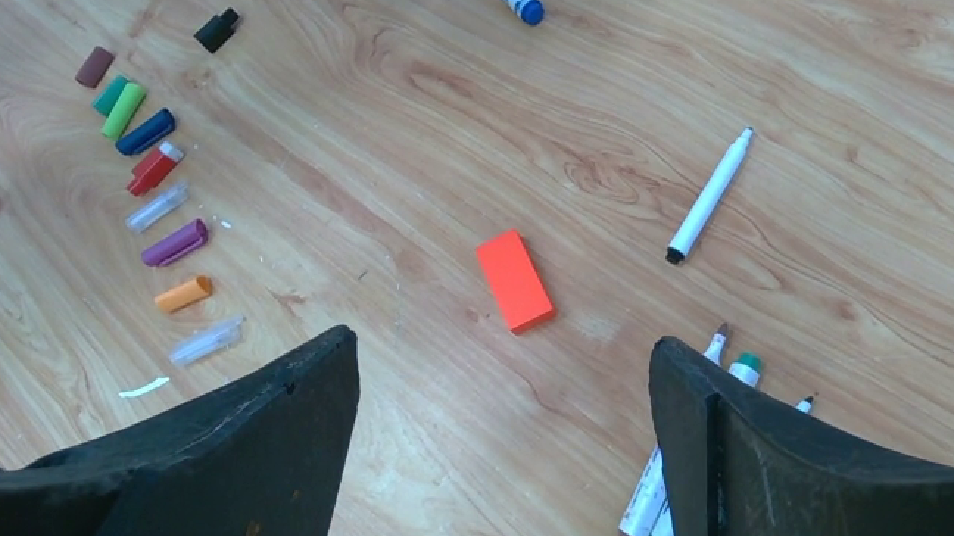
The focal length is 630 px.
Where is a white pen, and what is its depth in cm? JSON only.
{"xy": [714, 190], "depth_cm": 32.1}
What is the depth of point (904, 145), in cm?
31.5
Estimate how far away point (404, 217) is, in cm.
36.5
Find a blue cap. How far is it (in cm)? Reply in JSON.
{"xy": [532, 11], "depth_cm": 38.2}
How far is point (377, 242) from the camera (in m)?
0.36
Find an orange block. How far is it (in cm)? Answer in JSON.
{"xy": [505, 261], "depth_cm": 32.7}
